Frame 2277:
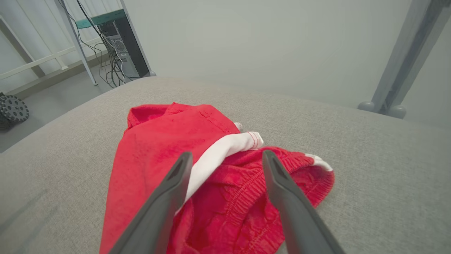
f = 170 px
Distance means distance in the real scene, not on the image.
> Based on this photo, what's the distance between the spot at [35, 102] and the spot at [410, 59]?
About 233.9 cm.
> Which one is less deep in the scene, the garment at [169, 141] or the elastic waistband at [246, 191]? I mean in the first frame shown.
The elastic waistband.
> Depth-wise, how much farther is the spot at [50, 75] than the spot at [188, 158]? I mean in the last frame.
About 156.2 cm.
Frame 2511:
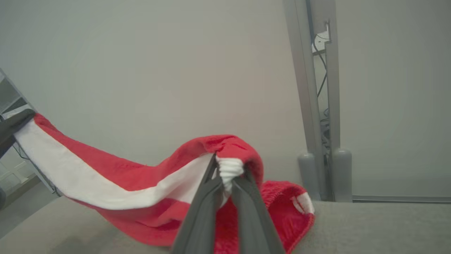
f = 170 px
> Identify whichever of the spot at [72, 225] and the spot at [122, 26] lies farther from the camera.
The spot at [122, 26].
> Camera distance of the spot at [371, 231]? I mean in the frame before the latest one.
About 13.8 cm.
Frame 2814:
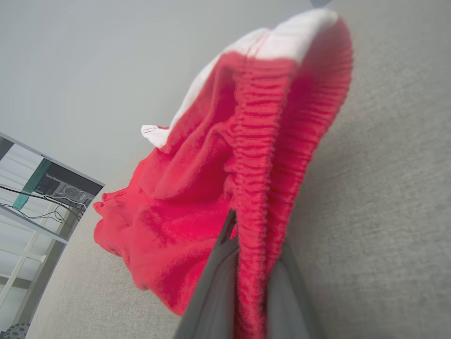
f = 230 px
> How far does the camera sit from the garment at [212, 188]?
About 13.4 cm.
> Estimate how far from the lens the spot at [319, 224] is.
About 10.2 cm.
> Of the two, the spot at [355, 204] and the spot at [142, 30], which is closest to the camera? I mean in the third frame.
The spot at [355, 204].
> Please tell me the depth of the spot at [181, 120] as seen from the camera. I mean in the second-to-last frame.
About 52.3 cm.
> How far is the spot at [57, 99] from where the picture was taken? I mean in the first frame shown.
About 140.2 cm.
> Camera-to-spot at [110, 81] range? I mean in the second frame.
About 53.3 cm.
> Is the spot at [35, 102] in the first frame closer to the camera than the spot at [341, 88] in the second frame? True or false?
False.
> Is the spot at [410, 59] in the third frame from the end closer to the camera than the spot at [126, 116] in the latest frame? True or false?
True.
